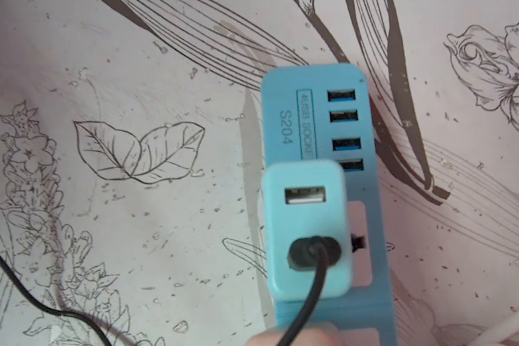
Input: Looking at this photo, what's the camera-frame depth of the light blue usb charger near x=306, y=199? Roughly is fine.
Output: 11cm
